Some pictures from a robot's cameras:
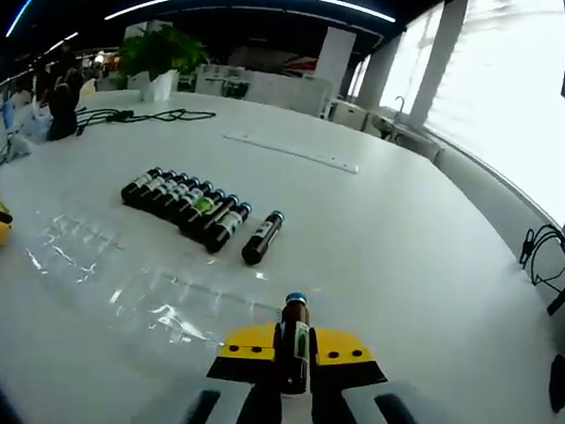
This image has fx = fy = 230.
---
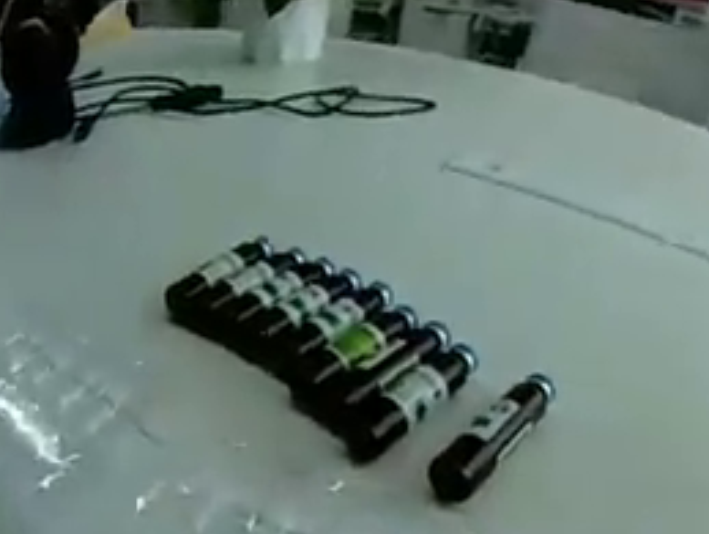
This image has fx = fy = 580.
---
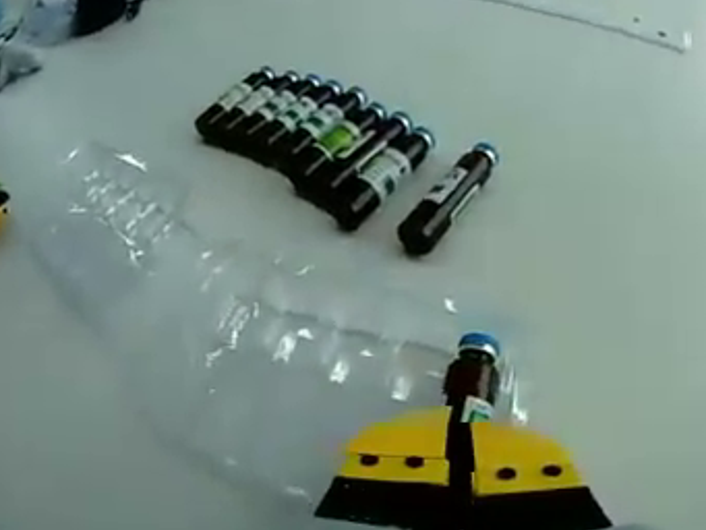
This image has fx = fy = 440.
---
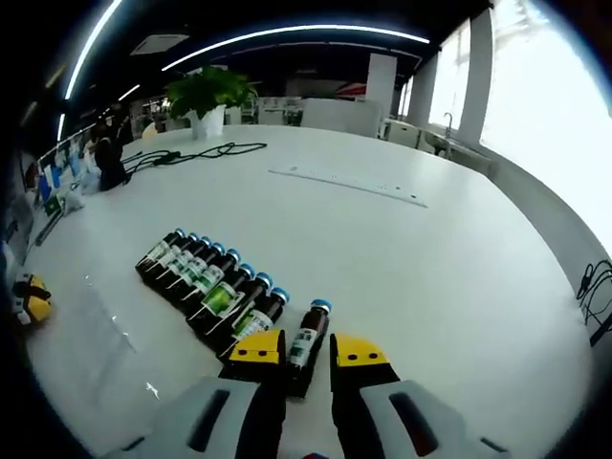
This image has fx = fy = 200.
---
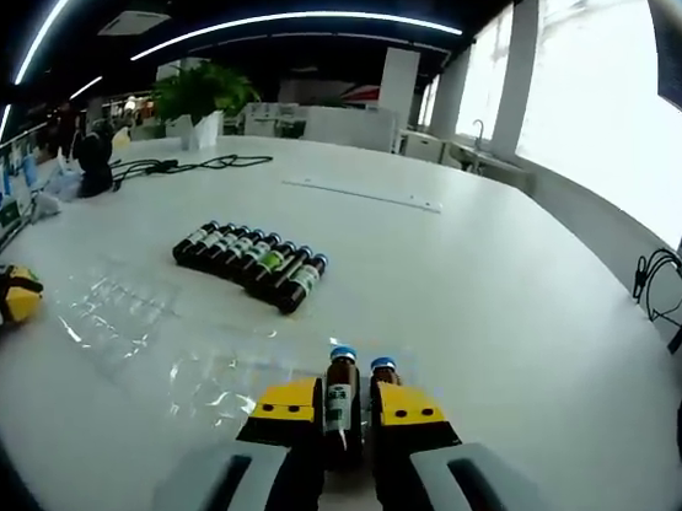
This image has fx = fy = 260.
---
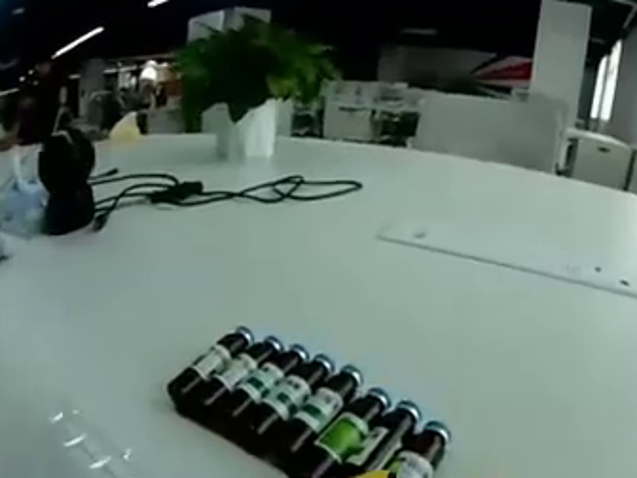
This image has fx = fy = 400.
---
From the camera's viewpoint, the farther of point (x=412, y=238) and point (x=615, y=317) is point (x=412, y=238).
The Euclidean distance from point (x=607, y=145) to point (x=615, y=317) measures 279.4 cm.
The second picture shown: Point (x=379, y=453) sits 20.8 cm from the camera.
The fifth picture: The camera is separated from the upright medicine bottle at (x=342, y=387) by 10.7 cm.
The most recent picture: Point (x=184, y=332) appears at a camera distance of 28.5 cm.
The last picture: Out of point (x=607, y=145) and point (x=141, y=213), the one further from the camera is point (x=607, y=145).
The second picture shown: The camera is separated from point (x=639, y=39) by 117.9 cm.
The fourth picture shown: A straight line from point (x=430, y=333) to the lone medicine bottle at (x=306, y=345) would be 10.6 cm long.
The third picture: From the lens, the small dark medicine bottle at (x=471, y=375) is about 12.3 cm away.
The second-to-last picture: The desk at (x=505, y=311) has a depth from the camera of 22.1 cm.
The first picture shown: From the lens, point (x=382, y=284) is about 20.1 cm away.
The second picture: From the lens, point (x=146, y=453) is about 21.0 cm away.
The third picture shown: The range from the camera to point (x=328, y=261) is 20.4 cm.
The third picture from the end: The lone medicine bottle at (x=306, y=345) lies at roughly 10.6 cm from the camera.
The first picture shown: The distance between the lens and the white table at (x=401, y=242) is 26.9 cm.
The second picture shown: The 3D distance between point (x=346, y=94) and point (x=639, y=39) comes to 86.4 cm.
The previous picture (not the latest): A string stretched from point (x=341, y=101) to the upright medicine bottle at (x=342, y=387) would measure 615.2 cm.
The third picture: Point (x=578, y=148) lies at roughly 22.4 cm from the camera.
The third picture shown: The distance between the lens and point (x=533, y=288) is 17.8 cm.
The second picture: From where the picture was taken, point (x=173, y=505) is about 18.9 cm away.
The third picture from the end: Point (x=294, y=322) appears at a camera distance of 14.0 cm.
